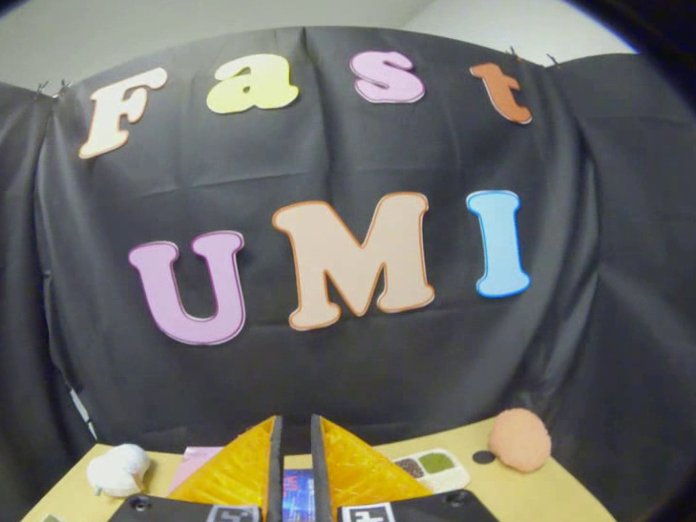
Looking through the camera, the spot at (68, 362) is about 61.3 centimeters away.
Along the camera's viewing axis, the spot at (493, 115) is 77.2 centimeters out.
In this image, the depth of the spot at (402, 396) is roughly 74.5 centimeters.
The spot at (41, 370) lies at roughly 49.9 centimeters from the camera.
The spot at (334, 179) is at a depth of 73.6 centimeters.
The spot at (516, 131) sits 78.2 centimeters from the camera.
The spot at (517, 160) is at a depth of 77.8 centimeters.
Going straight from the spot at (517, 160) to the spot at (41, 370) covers 152.6 centimeters.
